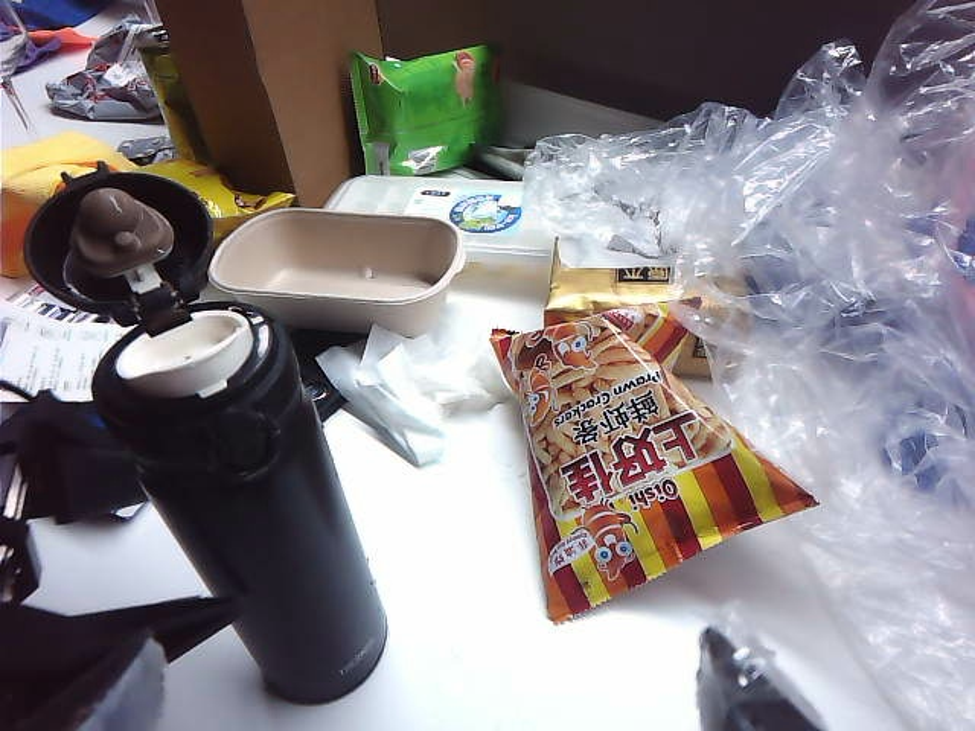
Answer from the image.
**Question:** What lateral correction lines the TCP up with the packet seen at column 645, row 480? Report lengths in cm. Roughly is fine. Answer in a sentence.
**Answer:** The left/right displacement of the packet seen at column 645, row 480 relative to the tool tip is 8 centimetres to the right.

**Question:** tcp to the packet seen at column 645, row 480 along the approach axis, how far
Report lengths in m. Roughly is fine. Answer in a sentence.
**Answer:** Along the gripper's pointing direction, the packet seen at column 645, row 480 lies ahead of the fingertips by 0.22 metres.

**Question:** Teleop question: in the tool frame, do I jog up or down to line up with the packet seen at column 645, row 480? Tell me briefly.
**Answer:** Move down.

